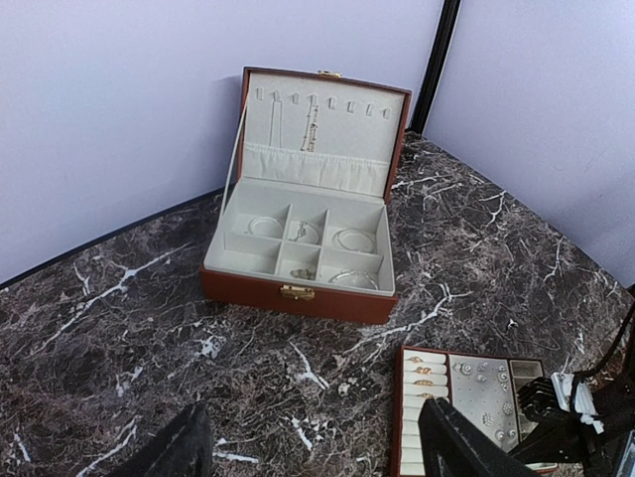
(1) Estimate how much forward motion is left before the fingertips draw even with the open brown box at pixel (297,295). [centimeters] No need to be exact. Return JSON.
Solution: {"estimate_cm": 26}
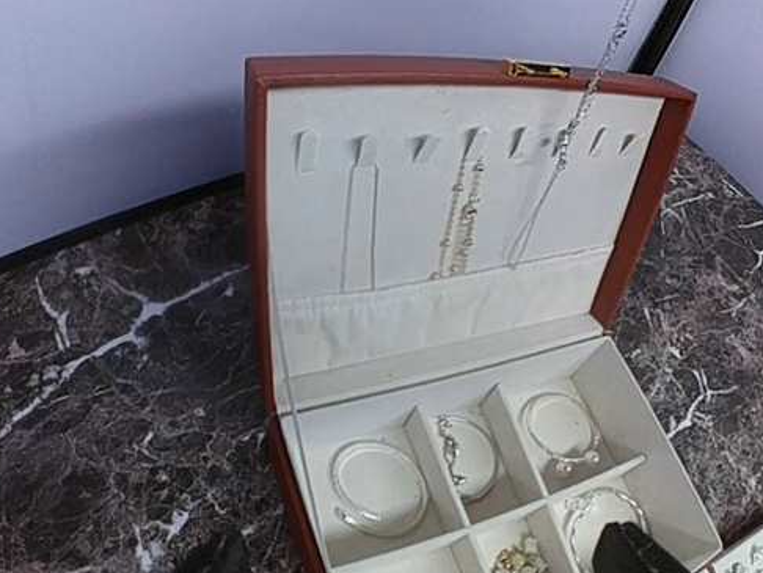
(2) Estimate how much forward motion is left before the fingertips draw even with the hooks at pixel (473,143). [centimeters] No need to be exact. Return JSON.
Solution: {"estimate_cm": 18}
